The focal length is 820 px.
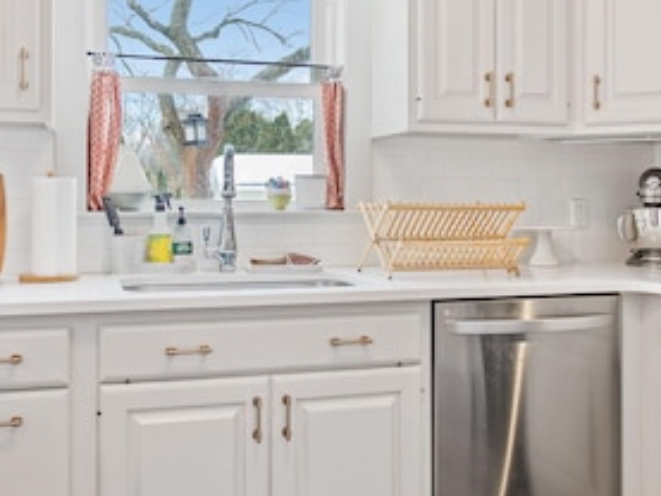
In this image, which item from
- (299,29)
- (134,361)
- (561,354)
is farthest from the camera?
(299,29)

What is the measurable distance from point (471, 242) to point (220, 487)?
108cm

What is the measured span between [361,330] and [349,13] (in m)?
1.18

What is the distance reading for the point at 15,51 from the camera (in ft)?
6.98

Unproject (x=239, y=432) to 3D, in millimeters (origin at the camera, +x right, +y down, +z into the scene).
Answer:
(-233, 463, 2106)

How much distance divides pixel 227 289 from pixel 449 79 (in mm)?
1010

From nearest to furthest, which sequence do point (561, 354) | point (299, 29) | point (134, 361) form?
point (134, 361) → point (561, 354) → point (299, 29)

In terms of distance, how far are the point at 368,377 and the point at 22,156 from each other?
4.01 feet

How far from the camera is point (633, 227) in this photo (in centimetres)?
292

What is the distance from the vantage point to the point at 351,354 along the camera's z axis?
220 centimetres

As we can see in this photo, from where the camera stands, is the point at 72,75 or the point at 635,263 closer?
the point at 72,75

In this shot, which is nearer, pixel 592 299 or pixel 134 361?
pixel 134 361

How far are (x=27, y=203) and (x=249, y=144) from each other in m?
0.76

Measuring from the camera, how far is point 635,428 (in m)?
2.48

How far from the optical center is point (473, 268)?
8.64 ft

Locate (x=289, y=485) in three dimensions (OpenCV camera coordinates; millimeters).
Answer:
(-109, 606, 2162)

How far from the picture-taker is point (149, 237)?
2534 millimetres

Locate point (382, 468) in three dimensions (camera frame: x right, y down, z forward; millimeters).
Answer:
(134, 582, 2249)

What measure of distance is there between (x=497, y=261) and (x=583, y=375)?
1.44ft

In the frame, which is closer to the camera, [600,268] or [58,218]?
[58,218]

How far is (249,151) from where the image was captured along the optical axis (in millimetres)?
2779

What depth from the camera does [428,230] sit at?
8.46ft

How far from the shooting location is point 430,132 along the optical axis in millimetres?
2622
